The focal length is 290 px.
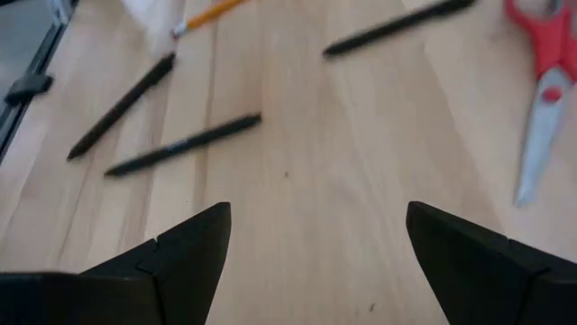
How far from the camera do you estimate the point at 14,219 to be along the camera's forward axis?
25.3 centimetres

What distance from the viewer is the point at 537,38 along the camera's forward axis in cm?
20.5

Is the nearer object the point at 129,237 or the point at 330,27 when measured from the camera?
the point at 129,237

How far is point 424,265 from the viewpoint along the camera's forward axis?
0.094 metres

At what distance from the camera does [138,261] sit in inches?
2.46

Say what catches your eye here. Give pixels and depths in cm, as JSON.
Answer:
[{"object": "scissors", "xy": [541, 90], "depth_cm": 19.3}, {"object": "pens", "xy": [185, 143], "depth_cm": 24.0}]

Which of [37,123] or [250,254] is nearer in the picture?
[250,254]

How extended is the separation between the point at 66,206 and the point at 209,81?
0.541 ft

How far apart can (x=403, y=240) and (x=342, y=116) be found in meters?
0.102

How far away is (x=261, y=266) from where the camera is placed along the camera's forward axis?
186mm

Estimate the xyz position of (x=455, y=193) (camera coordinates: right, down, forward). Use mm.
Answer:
(103, 18, 180)

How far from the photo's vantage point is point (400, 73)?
0.232 metres

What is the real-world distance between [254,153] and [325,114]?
6.3 cm

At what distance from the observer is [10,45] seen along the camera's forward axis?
0.414m

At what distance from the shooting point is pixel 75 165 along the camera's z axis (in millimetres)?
267

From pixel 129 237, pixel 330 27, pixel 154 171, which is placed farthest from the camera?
pixel 330 27

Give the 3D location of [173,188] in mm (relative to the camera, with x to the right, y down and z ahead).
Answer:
(-92, 19, 230)

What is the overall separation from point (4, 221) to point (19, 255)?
4.5 centimetres
